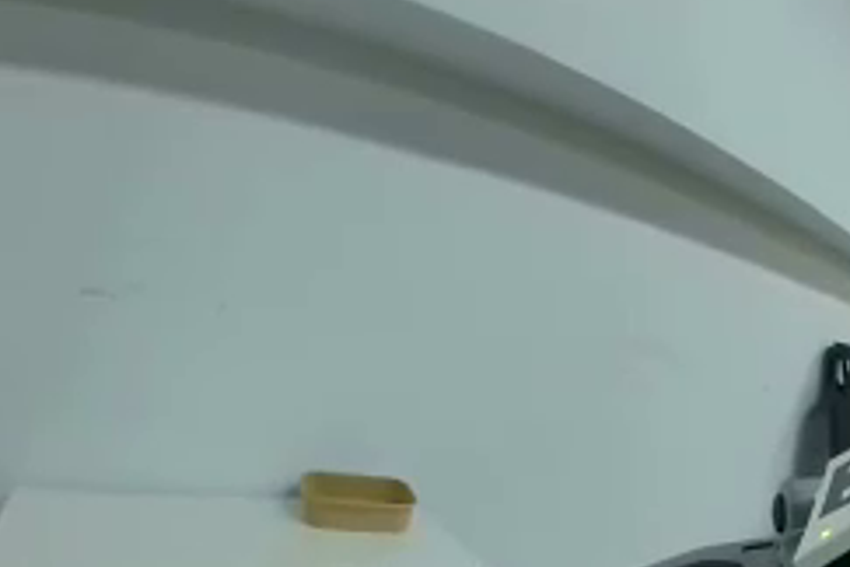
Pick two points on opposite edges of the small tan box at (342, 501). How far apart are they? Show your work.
Real span ≈ 16.6 cm
Edge pixels: (301, 498), (416, 508)
Apparent span = √((416 − 301)² + (508 − 498)²) = 115 px
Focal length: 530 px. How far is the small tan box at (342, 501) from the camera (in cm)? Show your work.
Depth = focal length × real span / apparent span = 530 × 16.6 / 115 = 76.5 cm
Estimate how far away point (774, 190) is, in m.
1.09
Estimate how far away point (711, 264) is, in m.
1.19
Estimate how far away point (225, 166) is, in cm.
73.5
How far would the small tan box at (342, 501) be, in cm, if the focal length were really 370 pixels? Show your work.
Depth = focal length × real span / apparent span = 370 × 16.6 / 115 = 53.4 cm
